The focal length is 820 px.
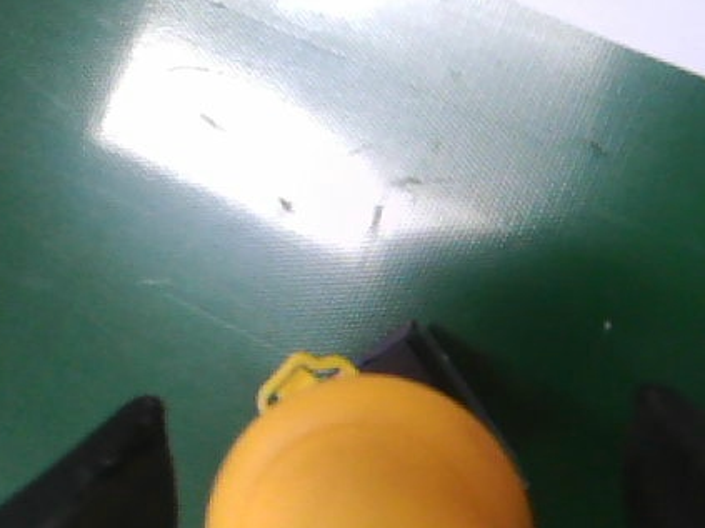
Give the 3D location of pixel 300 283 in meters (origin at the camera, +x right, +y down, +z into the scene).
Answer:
(-0.011, 0.004, 0.171)

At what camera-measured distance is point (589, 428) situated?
0.163m

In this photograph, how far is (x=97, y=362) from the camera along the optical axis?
0.176 meters

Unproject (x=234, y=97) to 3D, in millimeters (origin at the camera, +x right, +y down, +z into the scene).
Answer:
(-25, -35, 173)

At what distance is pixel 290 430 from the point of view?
10.0 centimetres

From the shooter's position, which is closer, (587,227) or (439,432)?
(439,432)

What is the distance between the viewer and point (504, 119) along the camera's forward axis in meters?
0.166

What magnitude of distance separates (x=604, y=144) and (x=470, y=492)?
9.1 cm

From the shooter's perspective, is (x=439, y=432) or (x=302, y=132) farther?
(x=302, y=132)

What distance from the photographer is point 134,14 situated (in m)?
0.177

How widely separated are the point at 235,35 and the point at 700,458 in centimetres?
12.5

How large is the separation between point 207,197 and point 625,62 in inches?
3.56

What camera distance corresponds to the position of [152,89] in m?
0.176

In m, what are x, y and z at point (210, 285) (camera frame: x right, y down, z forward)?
(-0.029, 0.004, 0.174)

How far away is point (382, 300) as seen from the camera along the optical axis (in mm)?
169

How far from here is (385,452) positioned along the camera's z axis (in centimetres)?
9.6

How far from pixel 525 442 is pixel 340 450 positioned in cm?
7.8

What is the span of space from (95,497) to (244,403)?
0.266ft

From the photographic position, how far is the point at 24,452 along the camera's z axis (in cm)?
17.8

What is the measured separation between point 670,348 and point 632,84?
0.053 metres
